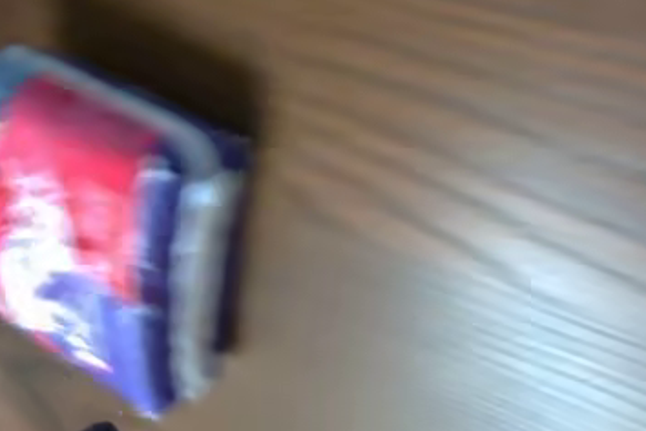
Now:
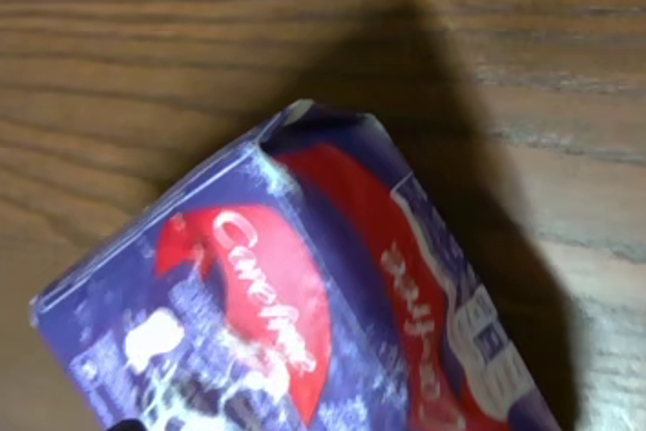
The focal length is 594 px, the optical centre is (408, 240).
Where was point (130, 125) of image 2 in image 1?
[410, 125]
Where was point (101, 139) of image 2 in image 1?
[370, 131]
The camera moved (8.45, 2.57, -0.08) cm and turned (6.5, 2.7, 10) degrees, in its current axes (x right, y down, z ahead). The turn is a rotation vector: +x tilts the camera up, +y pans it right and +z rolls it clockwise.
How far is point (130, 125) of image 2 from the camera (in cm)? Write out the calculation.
Same point in image 1: (410, 125)
Lens distortion: small
With the camera's turn undone = (410, 125) rotated by (-6.5, -2.7, -10) degrees = (368, 197)
Disparity in x = 368 − 130 = 238 px
Pixels from centre = 368 − 408 = -40 px
Depth = (focal length × move right − pixels from centre × move ahead) / disparity = (594 × 8.45 − (-40) × (-0.08)) / 238 = (5019.3 − 3.2) / 238 = 5016.1 / 238 = 21.1 cm
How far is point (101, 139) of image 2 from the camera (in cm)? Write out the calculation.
Same point in image 1: (370, 131)
Lens distortion: small
With the camera's turn undone = (370, 131) rotated by (-6.5, -2.7, -10) degrees = (330, 209)
Disparity in x = 330 − 101 = 229 px
Pixels from centre = 330 − 408 = -78 px
Depth = (focal length × move right − pixels from centre × move ahead) / disparity = (594 × 8.45 − (-78) × (-0.08)) / 229 = (5019.3 − 6.24) / 229 = 5013.06 / 229 = 21.9 cm
